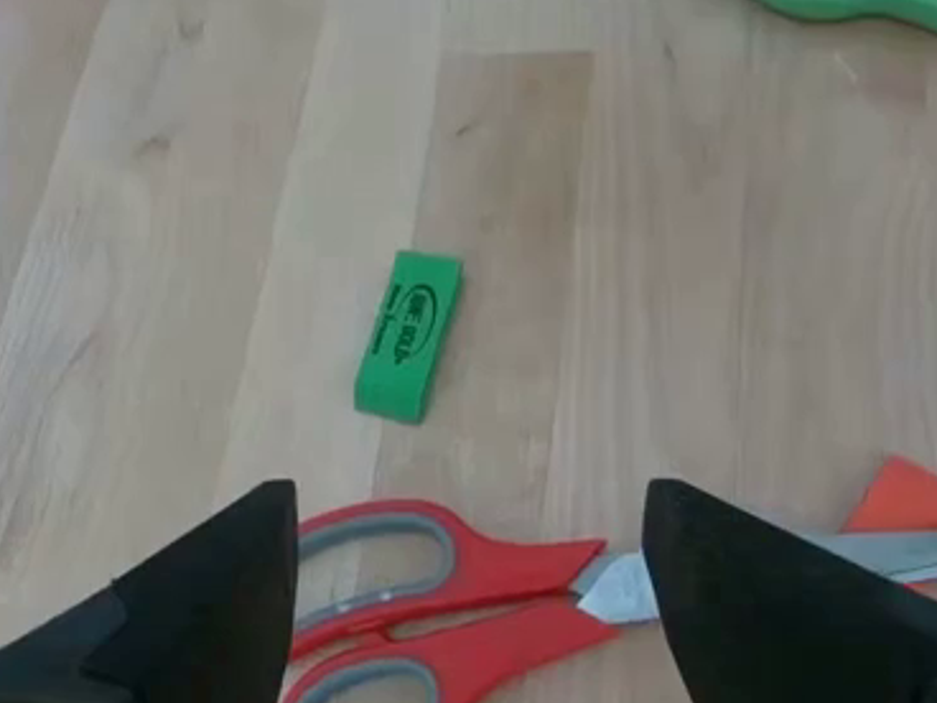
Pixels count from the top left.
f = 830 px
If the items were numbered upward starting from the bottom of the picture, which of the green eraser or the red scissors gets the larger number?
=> the green eraser
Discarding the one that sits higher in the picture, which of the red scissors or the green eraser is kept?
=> the red scissors
